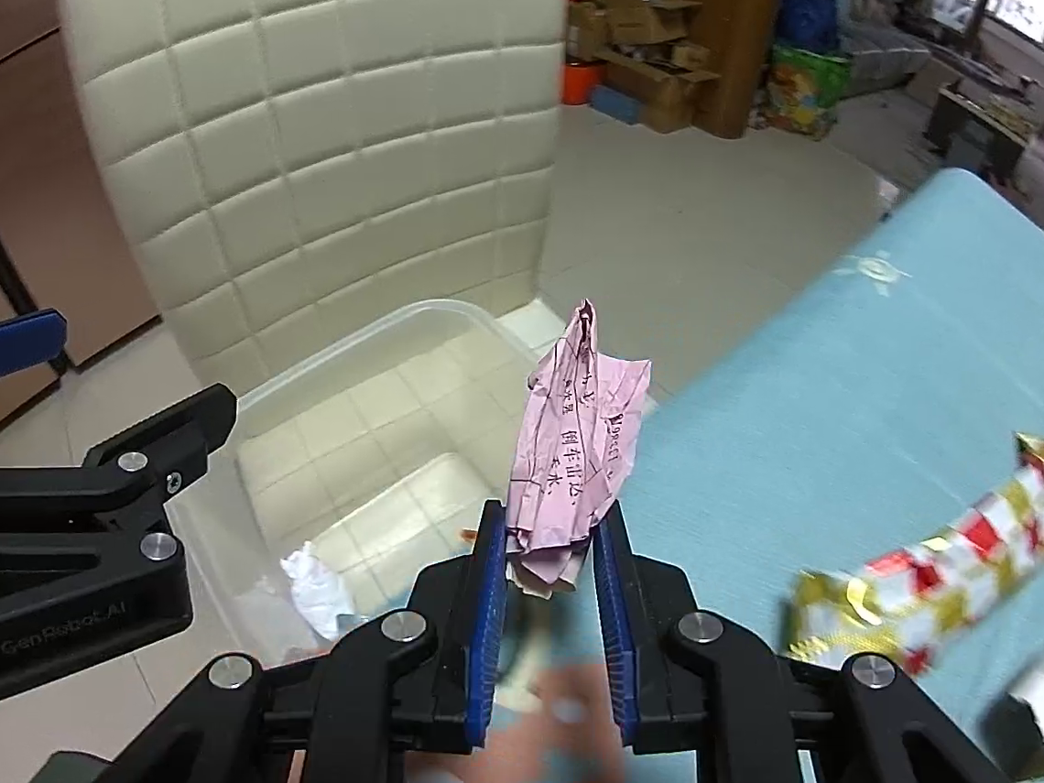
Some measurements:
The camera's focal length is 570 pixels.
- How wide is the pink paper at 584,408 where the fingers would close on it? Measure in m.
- About 0.026 m
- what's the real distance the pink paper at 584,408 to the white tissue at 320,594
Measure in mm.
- About 369 mm
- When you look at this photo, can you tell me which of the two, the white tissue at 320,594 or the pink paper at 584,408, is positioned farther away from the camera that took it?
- The white tissue
